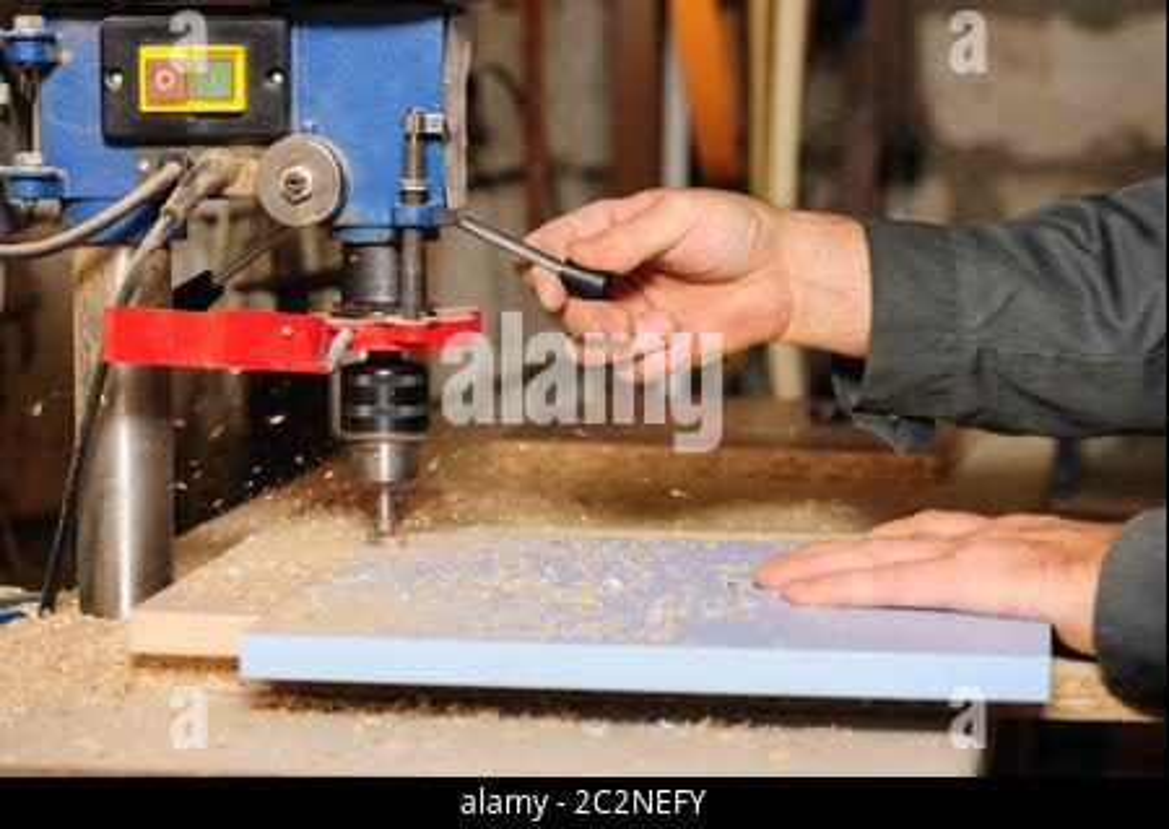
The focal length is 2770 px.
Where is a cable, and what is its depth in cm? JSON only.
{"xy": [154, 240], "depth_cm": 147.8}
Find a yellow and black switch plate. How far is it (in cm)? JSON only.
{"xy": [196, 81], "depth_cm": 149.0}
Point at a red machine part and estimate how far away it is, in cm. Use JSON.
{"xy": [266, 339], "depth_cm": 144.7}
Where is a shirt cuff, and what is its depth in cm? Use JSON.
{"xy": [907, 336], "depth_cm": 153.4}
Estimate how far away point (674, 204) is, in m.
1.593
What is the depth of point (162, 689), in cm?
145.7
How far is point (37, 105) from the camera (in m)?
1.517
